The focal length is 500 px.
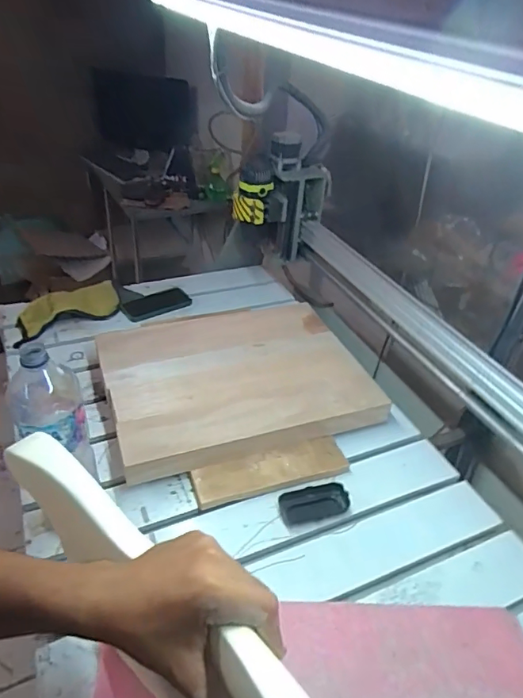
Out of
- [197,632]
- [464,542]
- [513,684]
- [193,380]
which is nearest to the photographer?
[197,632]

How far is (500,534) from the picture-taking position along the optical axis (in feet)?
2.574

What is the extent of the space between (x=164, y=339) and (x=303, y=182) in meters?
0.462

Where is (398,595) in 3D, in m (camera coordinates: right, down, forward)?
(0.191, 0.341, 0.699)

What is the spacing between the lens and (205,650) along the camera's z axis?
1.100 ft

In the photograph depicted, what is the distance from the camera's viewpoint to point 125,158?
6.696 ft

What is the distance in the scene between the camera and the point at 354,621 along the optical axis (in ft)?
2.170

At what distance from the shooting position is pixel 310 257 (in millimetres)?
1219

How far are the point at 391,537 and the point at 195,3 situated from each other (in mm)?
761

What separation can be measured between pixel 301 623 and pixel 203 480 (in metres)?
0.261

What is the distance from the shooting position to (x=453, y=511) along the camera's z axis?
0.819 m

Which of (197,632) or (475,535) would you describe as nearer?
(197,632)

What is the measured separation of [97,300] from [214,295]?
28.7 centimetres

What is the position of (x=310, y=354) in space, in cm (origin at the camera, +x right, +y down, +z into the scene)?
(10.0, 1.1, 103.5)

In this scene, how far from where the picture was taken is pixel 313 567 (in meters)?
0.722

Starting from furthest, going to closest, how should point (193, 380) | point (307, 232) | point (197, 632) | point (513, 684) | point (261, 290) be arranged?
point (261, 290) → point (307, 232) → point (193, 380) → point (513, 684) → point (197, 632)

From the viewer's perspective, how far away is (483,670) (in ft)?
2.050

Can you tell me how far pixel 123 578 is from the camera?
36.0 cm

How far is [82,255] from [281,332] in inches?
52.20

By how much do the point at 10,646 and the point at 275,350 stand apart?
1.052 meters

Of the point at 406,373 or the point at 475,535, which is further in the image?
the point at 406,373

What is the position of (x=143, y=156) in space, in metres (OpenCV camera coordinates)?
(-0.479, -0.782, 2.051)

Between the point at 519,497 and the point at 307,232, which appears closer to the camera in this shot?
the point at 519,497
